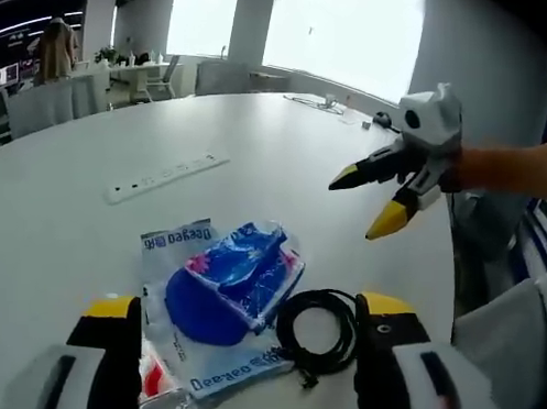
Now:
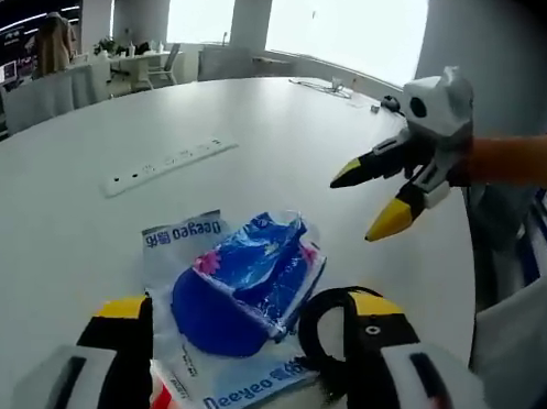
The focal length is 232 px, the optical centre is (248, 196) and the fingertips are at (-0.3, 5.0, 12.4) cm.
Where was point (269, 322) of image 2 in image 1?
[249, 316]
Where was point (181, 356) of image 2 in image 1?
[172, 343]
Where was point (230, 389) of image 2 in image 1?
[214, 373]
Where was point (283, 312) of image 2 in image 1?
[262, 308]
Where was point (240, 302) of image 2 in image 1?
[224, 296]
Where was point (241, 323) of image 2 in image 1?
[226, 316]
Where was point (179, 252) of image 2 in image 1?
[174, 254]
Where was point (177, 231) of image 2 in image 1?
[172, 236]
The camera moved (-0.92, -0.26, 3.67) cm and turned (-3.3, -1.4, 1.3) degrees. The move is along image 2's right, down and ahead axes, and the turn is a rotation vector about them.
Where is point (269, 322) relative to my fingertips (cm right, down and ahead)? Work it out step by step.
Match in image 1: (249, 316)
Lens distortion: large, but it has little effect on this depth
With the camera's turn undone = (249, 316) rotated by (3.3, 1.4, -1.3) degrees = (257, 299)
Shift in y = 299 − 322 = -23 px
Pixels from centre = 299 − 196 = 103 px
Depth = (focal length × move down − pixels from centre × move ahead) ÷ shift = (232 × (-0.26) − 103 × 3.67) ÷ (-23) = (-60.32 − 378.01) ÷ (-23) = -438.33 ÷ (-23) = 19.1 cm
Right of the camera ≈ 1.9 cm
Down from the camera ≈ 11.7 cm
Offset = (right, down, depth) − fingertips = (1.9, 11.7, 19.1) − (-0.3, 5.0, 12.4) = (2.2, 6.7, 6.7) cm
Would closing now pinch that exact spot? no
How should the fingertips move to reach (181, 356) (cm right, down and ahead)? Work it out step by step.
Match in image 1: (172, 343)
Lens distortion: too large to triangulate
Estimated depth ≈ 15.5 cm
Right of the camera ≈ -5.7 cm
Down from the camera ≈ 13.5 cm
Offset = (right, down, depth) − fingertips = (-5.7, 13.5, 15.5) − (-0.3, 5.0, 12.4) = (-5.4, 8.5, 3.1) cm
Would closing now pinch that exact spot? no
